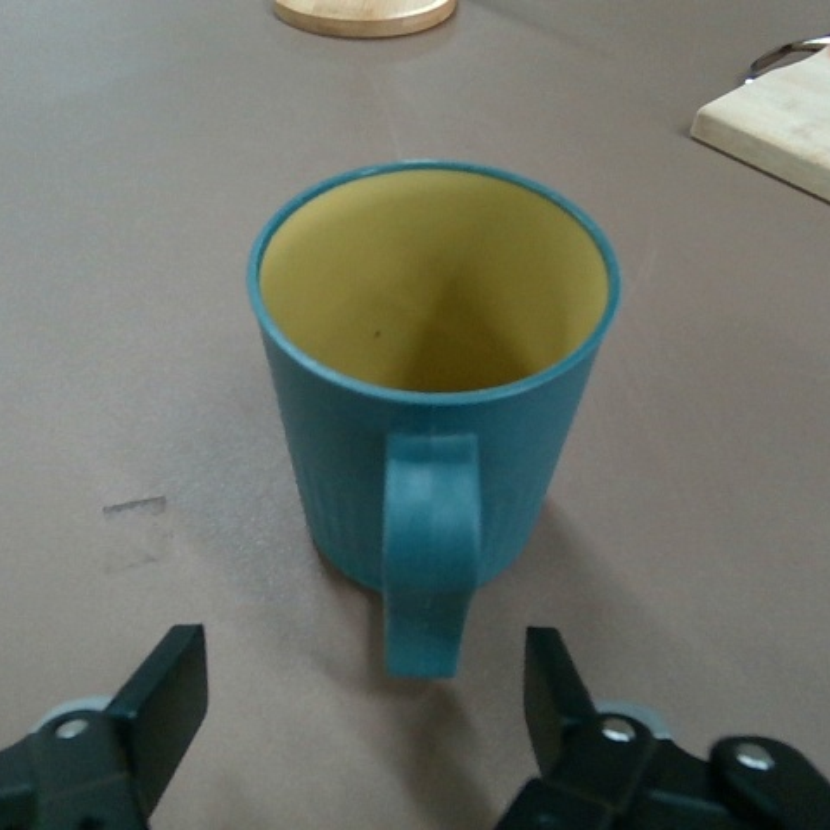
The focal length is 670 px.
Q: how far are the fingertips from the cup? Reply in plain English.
From the end effector fingertips to the cup it is 7.0cm.
